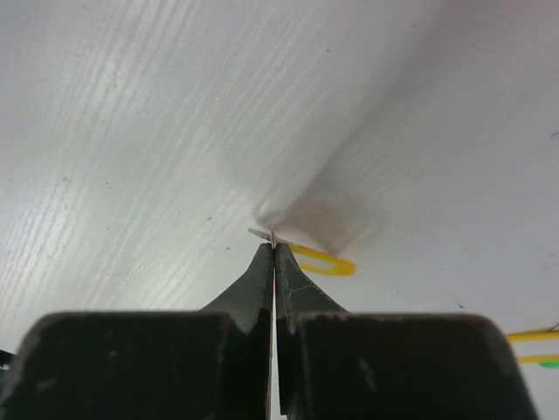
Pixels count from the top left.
From the camera, how far is the spot at pixel (320, 258)? (Unit: inches)
=> The spot at pixel (320, 258) appears at a camera distance of 7.3 inches.
i need the depth for the spot at pixel (92, 221)
(Unit: inches)
=> The spot at pixel (92, 221) has a depth from the camera of 6.8 inches.
What is the depth value of the spot at pixel (28, 203)? (Unit: inches)
=> Measured from the camera, the spot at pixel (28, 203) is 6.6 inches away.
Is the spot at pixel (461, 290) out past 10 inches from the camera?
=> No.
Depth of the spot at pixel (424, 223) from the viewer? (Unit: inches)
=> The distance between the lens and the spot at pixel (424, 223) is 6.9 inches.
